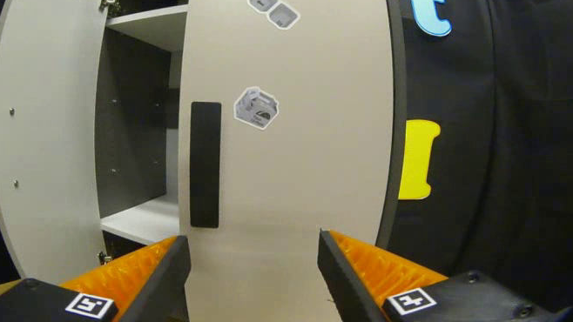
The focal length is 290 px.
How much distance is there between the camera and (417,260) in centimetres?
97.4

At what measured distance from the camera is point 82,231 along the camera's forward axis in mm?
397

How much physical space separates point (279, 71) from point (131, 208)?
47.8 cm

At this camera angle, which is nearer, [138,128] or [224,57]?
[224,57]

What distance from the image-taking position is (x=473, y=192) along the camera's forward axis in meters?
0.874

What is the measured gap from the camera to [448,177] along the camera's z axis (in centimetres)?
88.3

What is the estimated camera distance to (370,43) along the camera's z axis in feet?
0.969

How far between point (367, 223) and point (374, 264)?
0.237m

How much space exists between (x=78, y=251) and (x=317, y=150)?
46.9 cm

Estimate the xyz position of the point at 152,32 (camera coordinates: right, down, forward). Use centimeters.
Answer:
(-26.2, -28.1, 44.5)

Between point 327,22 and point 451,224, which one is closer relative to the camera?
point 327,22

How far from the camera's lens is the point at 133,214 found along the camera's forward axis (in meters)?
0.512

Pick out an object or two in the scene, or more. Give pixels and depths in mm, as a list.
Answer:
- shelves [147,23]: 394 mm

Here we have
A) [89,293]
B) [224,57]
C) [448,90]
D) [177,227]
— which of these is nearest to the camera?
[89,293]

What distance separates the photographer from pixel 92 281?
87 mm

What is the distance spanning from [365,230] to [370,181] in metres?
0.074

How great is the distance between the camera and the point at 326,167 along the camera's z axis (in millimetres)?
319

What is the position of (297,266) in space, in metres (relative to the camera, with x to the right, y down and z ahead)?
(0.018, 0.159, 0.345)
